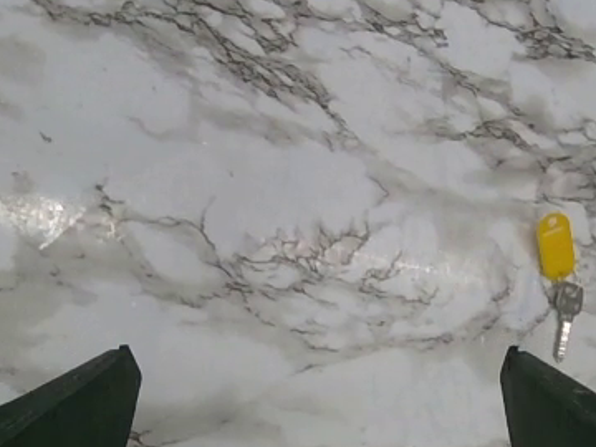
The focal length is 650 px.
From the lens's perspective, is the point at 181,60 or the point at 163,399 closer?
the point at 163,399

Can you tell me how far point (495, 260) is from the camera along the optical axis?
0.402 metres

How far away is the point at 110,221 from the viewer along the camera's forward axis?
0.331 m

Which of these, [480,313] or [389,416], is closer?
[389,416]

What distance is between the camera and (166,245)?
1.110 ft

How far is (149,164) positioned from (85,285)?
2.71 inches

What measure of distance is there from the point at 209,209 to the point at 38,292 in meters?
0.092

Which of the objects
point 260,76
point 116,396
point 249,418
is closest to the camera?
point 116,396

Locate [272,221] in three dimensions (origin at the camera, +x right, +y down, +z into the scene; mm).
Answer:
(-13, -1, 358)

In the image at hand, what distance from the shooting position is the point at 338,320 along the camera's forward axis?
0.364 m

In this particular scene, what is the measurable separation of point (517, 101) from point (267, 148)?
17.3 cm

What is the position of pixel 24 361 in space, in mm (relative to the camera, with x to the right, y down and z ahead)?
(-130, 66, 311)

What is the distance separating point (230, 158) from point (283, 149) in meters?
0.030

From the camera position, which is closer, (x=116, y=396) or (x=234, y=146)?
(x=116, y=396)

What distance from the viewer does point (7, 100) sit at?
1.058ft

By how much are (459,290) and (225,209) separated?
5.93 inches

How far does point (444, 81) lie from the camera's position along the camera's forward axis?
403 mm

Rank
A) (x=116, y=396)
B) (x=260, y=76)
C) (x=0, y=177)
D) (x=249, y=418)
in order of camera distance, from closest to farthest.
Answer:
(x=116, y=396) → (x=0, y=177) → (x=249, y=418) → (x=260, y=76)

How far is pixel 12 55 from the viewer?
1.068ft

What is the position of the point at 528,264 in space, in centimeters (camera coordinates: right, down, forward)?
(15.0, 2.6, 41.0)

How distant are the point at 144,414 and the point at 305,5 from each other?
239 mm

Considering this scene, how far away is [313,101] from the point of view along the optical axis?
14.70 inches

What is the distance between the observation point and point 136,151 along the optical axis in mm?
339
